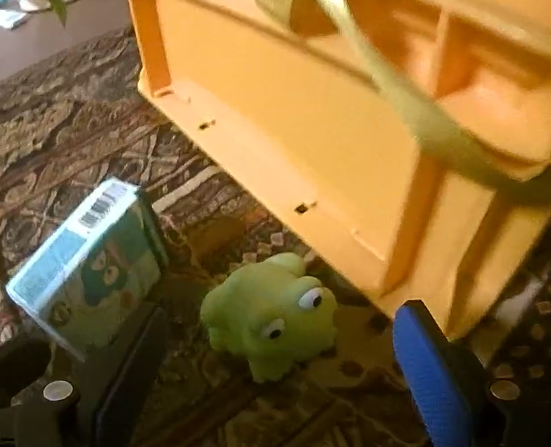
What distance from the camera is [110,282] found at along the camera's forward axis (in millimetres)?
165

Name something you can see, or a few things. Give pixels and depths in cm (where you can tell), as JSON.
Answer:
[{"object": "green frog toy", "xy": [274, 315], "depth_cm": 14.3}, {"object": "orange crate", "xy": [382, 112]}, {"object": "light blue tissue pack", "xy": [90, 265], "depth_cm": 15.2}]

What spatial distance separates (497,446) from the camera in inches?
2.46

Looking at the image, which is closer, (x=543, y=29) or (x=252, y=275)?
(x=543, y=29)

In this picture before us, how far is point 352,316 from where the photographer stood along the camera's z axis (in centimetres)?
18.5

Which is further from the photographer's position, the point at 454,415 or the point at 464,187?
the point at 464,187

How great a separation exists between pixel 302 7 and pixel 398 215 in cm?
7.5

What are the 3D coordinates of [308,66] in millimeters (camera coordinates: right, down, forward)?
(13, -60, 150)

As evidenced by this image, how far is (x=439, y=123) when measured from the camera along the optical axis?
95mm

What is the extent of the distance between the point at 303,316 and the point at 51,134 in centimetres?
25.8

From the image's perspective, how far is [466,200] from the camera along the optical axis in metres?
0.124

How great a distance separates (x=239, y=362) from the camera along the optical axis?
17.3 cm

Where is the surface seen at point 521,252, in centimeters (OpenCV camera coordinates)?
(9.7, 1.3, 14.3)

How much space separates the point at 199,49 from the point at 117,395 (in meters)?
0.197

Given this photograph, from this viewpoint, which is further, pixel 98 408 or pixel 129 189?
pixel 129 189

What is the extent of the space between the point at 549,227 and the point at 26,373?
0.860 ft

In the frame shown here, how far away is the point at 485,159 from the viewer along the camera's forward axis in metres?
0.094

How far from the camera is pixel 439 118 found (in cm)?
9.3
